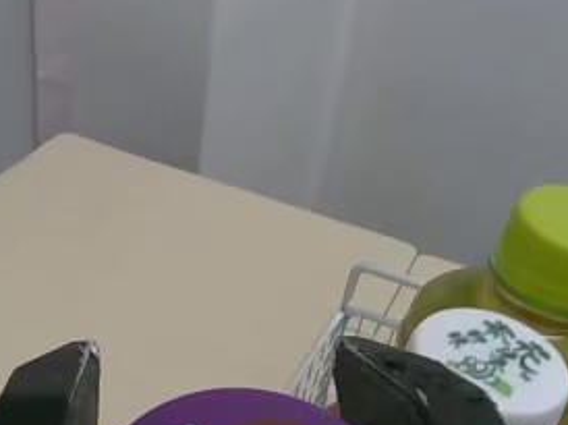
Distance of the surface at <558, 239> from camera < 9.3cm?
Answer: nope
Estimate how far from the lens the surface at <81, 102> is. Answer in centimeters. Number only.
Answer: 98.9
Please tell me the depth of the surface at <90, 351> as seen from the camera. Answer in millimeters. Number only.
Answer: 87
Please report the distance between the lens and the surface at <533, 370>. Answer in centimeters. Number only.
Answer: 16.3
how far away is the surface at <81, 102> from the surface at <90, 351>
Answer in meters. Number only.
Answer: 0.943
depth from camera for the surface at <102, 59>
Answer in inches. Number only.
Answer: 37.3
